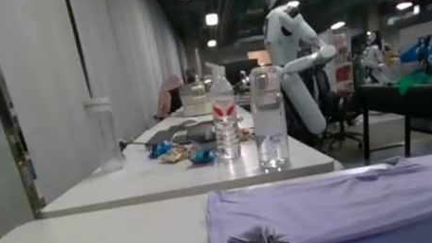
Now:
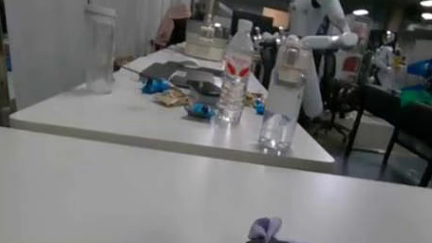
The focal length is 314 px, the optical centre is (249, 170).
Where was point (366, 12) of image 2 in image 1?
[343, 23]
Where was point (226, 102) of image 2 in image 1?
[222, 141]
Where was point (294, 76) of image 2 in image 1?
[271, 97]
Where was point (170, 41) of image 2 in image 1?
[171, 110]
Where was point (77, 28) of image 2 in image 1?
[87, 125]
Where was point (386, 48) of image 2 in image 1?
[372, 48]
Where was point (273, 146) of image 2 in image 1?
[273, 165]
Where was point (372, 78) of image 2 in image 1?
[369, 79]
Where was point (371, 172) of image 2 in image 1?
hidden
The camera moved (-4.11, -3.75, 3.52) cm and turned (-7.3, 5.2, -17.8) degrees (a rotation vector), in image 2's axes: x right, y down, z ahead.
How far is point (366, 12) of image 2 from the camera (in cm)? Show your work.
In image 1: (343, 23)
Lens distortion: small
Corrected for the turn = (343, 23) rotated by (7.3, -5.2, 17.8) degrees = (366, 11)
Disparity in y = 11 − 12 = -1 px, too small to triangulate
Depth ≈ 607.2 cm
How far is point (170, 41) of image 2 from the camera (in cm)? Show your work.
In image 1: (171, 110)
Lens distortion: small
Corrected for the turn = (171, 110) rotated by (7.3, -5.2, 17.8) degrees = (167, 39)
Disparity in x = 167 − 170 = -3 px, too small to triangulate
Depth ≈ 460.1 cm
